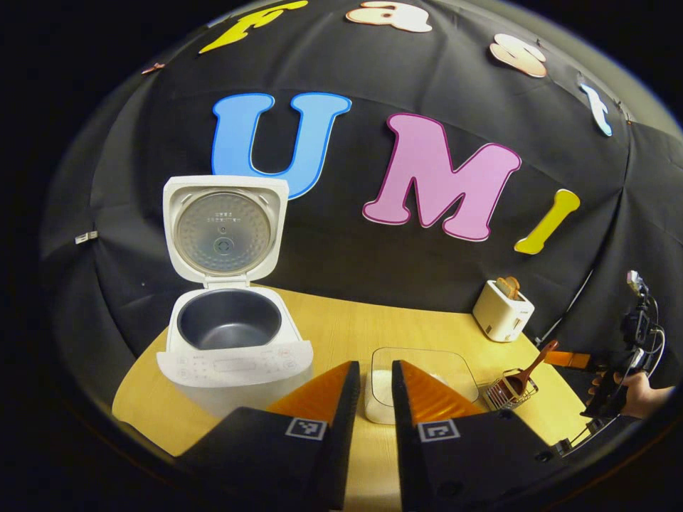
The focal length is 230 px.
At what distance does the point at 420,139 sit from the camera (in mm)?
412

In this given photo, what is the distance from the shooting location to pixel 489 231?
523 mm

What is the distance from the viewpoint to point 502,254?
56.7 centimetres

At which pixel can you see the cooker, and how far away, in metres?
(230, 341), 0.423 metres

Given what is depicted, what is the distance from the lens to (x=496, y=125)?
0.360 metres

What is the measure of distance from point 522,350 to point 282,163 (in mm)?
962

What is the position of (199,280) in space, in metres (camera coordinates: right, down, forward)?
(-0.307, 0.055, 0.419)

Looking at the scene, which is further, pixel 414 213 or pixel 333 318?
pixel 333 318

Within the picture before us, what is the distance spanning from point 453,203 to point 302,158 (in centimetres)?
37.3

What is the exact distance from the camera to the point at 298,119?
1.341ft

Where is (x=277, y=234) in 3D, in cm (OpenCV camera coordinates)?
(-13.1, -5.0, 44.6)

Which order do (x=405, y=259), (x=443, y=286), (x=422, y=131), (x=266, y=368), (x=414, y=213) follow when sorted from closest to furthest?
1. (x=266, y=368)
2. (x=422, y=131)
3. (x=414, y=213)
4. (x=405, y=259)
5. (x=443, y=286)

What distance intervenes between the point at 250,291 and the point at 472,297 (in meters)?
0.695

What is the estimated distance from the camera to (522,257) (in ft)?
1.847

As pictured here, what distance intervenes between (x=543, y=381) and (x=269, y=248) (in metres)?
0.872

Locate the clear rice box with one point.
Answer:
[422,363]

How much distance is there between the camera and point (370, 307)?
737 millimetres

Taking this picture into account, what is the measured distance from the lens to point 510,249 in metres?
0.554

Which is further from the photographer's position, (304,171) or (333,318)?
(333,318)
